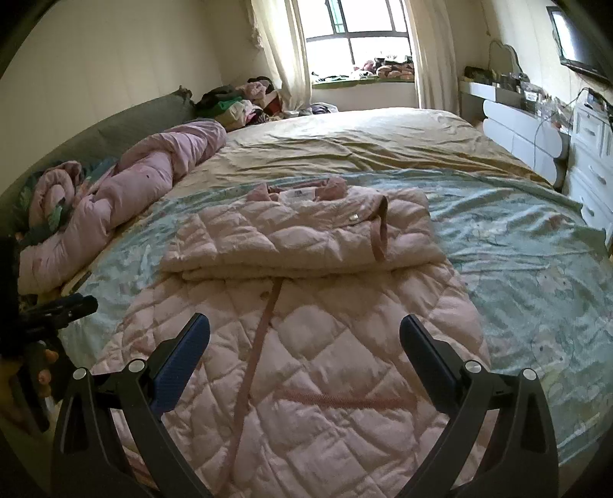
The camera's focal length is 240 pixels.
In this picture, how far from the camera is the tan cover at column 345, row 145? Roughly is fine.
approximately 837 mm

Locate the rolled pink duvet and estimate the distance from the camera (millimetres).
column 127, row 191, 755 mm

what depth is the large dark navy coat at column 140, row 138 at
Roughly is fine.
no large dark navy coat in this image

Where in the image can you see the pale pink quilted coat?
column 306, row 344

